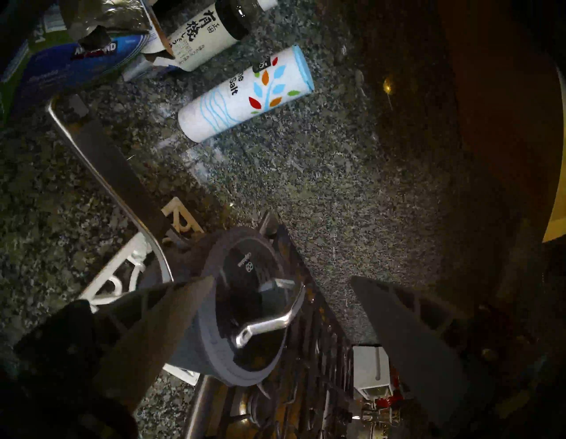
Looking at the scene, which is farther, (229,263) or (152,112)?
(152,112)

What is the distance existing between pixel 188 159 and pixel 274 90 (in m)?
0.170

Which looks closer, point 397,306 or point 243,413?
point 397,306

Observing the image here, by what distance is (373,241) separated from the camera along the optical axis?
0.607 metres

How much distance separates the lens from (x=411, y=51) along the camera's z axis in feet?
1.009

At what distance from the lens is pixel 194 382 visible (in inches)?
9.03

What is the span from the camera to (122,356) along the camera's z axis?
50mm

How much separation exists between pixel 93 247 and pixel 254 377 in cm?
19.8

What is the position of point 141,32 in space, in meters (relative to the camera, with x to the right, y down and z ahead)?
(-0.136, -0.181, 0.160)

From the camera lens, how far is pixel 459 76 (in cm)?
29.3

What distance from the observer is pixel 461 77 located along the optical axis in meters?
0.289

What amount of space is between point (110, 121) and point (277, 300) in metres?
0.289

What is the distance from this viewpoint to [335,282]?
2.528 ft

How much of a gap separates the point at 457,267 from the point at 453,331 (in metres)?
0.762

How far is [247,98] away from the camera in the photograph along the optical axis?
28.4 cm

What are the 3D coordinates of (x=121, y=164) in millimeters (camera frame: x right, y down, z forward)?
(-97, -34, 117)

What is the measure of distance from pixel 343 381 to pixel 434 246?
0.639m

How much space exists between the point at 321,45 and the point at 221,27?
0.177 metres

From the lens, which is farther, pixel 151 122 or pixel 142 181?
pixel 151 122

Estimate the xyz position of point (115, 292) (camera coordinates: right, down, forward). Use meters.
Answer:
(-0.160, 0.069, 0.183)

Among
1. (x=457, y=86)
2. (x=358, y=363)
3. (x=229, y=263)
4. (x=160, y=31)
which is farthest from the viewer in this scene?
(x=358, y=363)

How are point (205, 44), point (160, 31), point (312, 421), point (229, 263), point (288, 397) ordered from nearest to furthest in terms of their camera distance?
point (229, 263) → point (160, 31) → point (205, 44) → point (288, 397) → point (312, 421)

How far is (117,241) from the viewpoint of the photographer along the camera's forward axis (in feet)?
0.695
